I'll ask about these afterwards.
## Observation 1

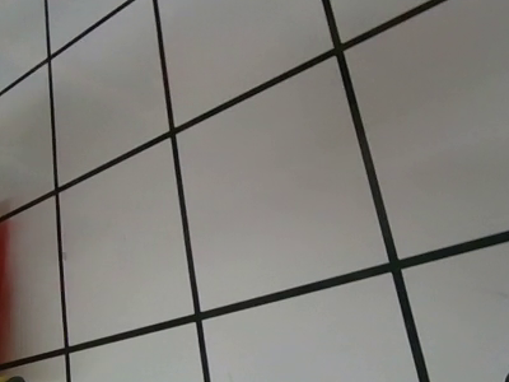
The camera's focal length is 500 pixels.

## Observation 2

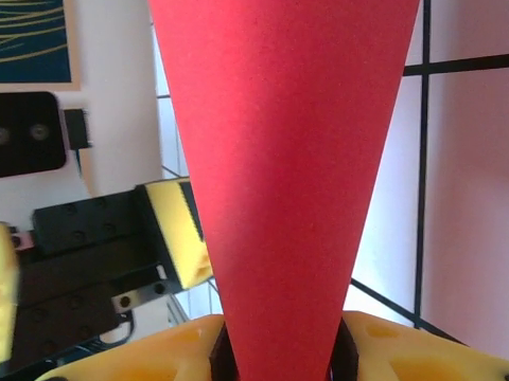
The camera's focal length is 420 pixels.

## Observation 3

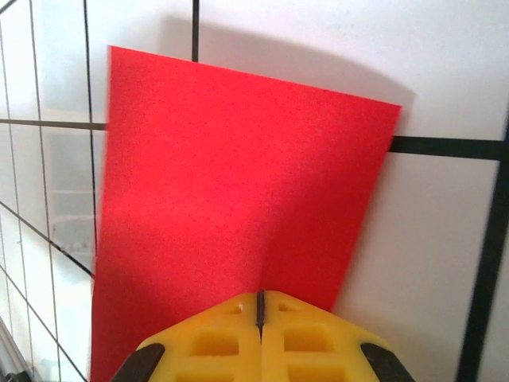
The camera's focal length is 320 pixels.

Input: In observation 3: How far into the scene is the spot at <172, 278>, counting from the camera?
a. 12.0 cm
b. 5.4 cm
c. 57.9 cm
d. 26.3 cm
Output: a.
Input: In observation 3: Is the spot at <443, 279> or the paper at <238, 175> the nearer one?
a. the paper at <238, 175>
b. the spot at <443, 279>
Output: b.
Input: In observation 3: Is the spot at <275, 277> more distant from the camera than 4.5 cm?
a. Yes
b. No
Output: a.
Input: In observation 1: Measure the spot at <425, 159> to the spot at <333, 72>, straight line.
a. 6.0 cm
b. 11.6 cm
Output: a.
